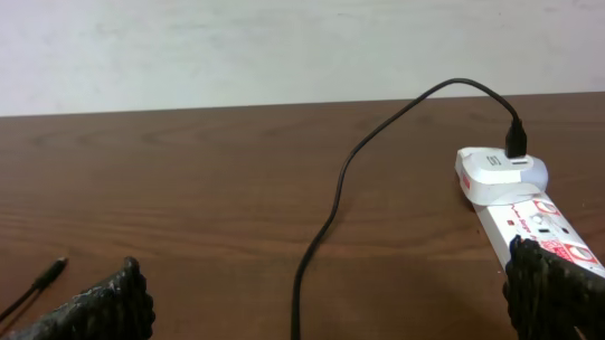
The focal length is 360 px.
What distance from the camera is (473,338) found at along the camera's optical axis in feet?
0.81

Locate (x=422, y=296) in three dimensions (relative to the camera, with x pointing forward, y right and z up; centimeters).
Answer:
(27.9, 9.3, -9.8)

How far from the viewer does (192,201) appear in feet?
1.37

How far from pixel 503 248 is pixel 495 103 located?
0.34 m

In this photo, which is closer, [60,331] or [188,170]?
[60,331]

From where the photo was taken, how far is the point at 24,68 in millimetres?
652

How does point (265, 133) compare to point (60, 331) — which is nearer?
point (60, 331)

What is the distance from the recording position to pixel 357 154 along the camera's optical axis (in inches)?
18.34

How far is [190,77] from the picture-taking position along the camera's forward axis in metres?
0.62

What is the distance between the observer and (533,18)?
0.51m

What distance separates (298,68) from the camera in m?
0.59

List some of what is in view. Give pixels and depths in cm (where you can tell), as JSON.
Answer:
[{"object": "socket", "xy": [527, 217], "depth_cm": 29.8}, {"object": "charger cable", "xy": [325, 226]}]

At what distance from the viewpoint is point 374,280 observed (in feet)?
0.98

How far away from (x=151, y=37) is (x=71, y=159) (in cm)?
22.7

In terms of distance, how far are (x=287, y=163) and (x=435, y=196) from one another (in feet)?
0.60

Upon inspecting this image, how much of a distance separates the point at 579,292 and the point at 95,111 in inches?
30.11

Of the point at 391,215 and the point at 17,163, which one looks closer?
the point at 391,215

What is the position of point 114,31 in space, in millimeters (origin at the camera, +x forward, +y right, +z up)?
(594, -306, 226)
